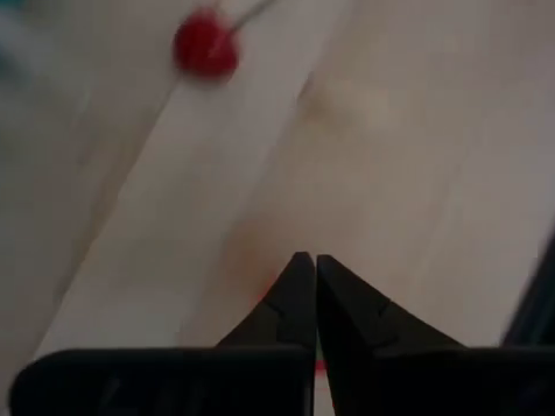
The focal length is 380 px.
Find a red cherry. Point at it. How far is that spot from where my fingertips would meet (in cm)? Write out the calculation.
Where the fingertips would meet: pixel (314, 276), depth ~ 11.0 cm
Red cherry: pixel (204, 44), depth ~ 14.6 cm
Ahead = object depth - fingertip depth = 14.6 - 11.0 = 3.6 cm
Right of the fingertips ~ -3.9 cm
Down from the fingertips ~ -8.3 cm
Distance = sqrt(ahead**2 + right**2 + down**2) = sqrt(3.6**2 + (-3.9)**2 + (-8.3)**2) = 9.9 cm
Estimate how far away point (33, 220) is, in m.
0.150
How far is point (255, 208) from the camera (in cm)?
16.9
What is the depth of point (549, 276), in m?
0.208
